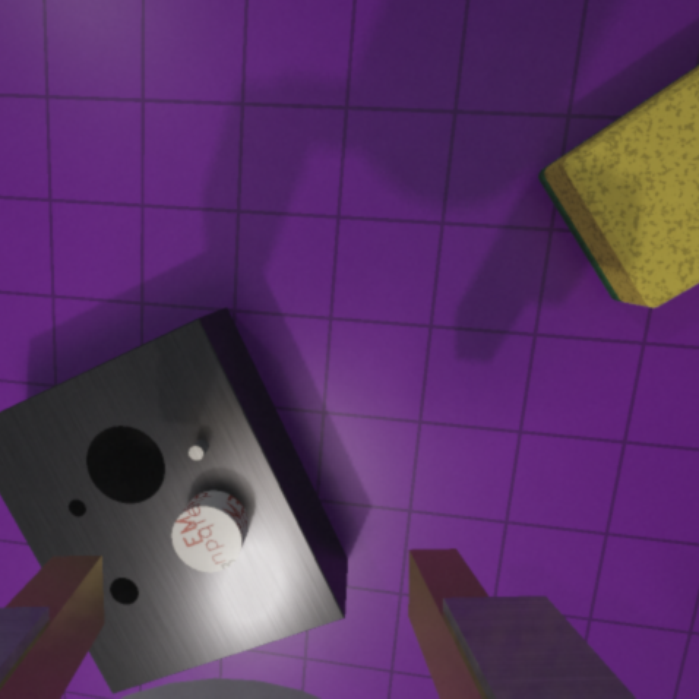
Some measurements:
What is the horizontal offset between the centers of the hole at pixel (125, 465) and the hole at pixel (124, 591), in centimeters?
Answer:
5.4
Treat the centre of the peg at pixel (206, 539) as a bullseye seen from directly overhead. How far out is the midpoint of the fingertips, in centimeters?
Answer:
2.6
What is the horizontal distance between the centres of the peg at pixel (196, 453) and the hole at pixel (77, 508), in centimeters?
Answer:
5.9
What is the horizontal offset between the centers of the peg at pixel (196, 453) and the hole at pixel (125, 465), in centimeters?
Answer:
3.2
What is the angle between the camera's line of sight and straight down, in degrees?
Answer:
11
